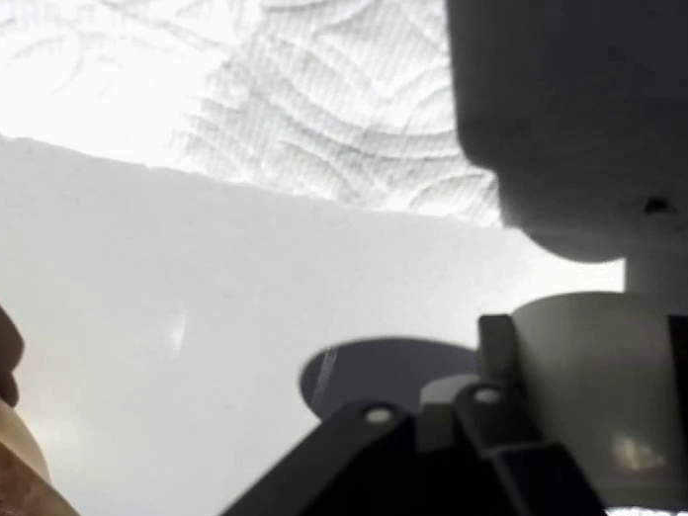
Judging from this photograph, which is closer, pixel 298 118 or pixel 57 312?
pixel 298 118

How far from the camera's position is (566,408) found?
0.138 m

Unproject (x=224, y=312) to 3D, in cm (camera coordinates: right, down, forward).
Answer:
(-3.5, 1.7, 22.5)

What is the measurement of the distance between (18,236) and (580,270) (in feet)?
0.499

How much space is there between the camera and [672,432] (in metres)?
0.136

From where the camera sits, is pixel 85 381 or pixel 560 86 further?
pixel 85 381

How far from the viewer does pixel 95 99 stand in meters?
0.158

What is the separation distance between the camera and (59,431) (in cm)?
33.3

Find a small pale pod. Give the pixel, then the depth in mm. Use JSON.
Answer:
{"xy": [608, 403], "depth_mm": 136}

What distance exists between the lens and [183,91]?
15.3cm

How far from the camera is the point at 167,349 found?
0.251 meters

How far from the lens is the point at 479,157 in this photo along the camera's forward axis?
0.149 metres

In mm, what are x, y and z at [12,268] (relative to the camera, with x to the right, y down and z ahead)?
(-95, 3, 230)

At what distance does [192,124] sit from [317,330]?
8.1cm

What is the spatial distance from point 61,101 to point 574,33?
4.10 inches

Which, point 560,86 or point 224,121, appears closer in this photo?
point 560,86

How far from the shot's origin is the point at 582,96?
13.0 centimetres

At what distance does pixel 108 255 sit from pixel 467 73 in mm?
122
